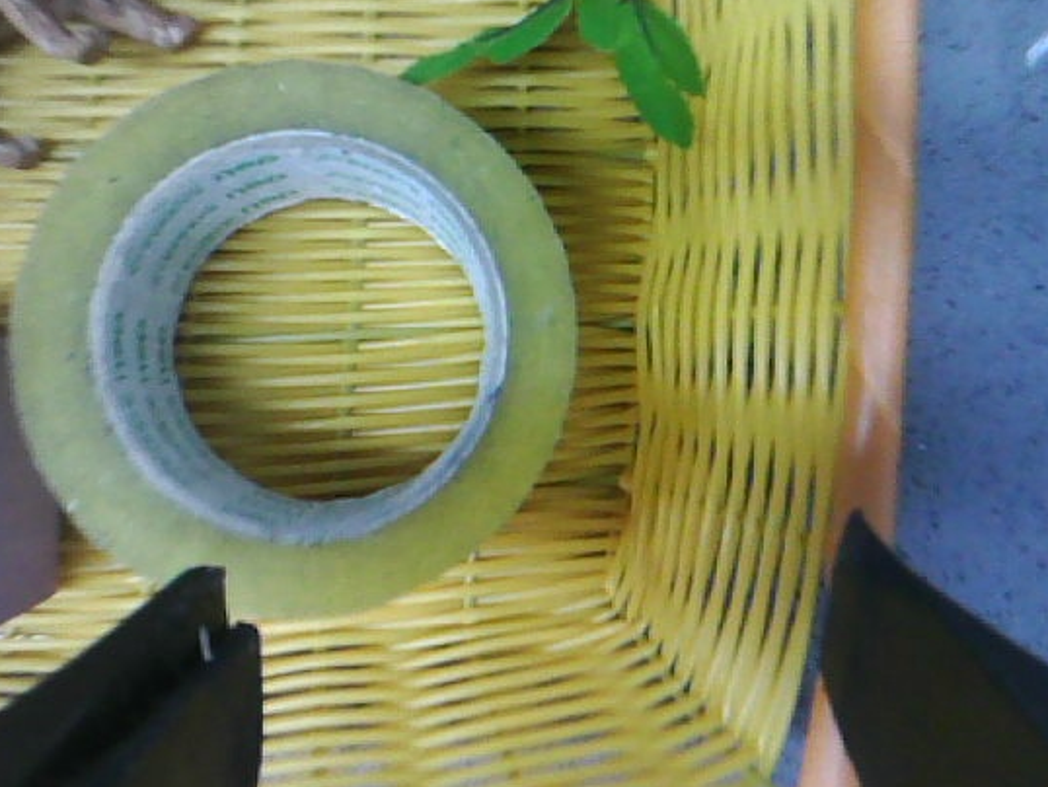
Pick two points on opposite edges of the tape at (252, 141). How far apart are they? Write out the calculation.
Actual size ≈ 11.1 cm
Edges: (36, 236), (557, 438)
Apparent size = √((557 − 36)² + (438 − 236)²) = 559 px
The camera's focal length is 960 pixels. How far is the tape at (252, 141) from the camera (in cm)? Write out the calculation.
Depth = focal length × actual size / apparent size = 960 × 11.1 / 559 = 19.1 cm
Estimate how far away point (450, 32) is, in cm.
25.3
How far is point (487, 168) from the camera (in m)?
0.199
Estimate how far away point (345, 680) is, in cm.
22.5
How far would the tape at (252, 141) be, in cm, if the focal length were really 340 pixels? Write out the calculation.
Depth = focal length × actual size / apparent size = 340 × 11.1 / 559 = 6.8 cm
